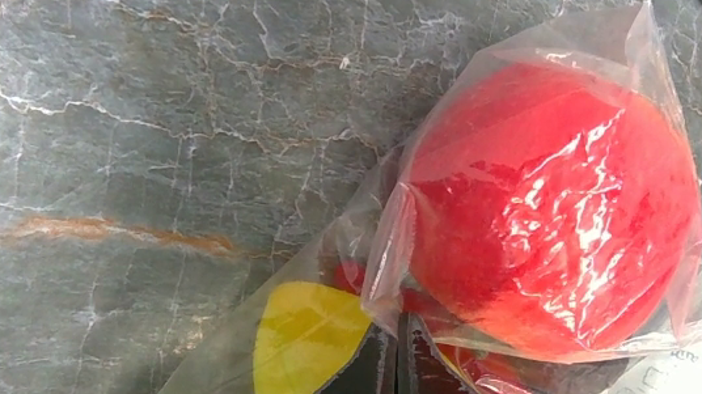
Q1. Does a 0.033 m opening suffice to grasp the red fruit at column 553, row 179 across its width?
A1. no

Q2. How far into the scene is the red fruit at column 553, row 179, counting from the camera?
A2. 5 in

